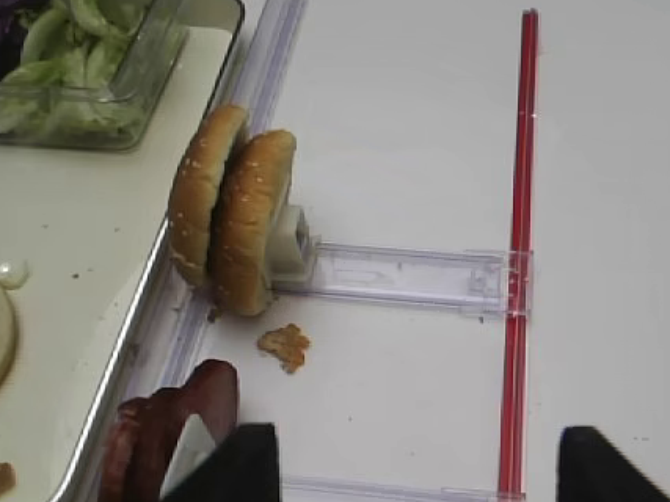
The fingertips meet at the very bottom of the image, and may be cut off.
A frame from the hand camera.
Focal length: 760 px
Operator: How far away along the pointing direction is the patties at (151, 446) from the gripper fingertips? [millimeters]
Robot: about 149 mm
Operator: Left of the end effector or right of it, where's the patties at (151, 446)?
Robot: left
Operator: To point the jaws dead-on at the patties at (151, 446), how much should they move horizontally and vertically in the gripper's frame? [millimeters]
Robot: left by 101 mm and down by 95 mm
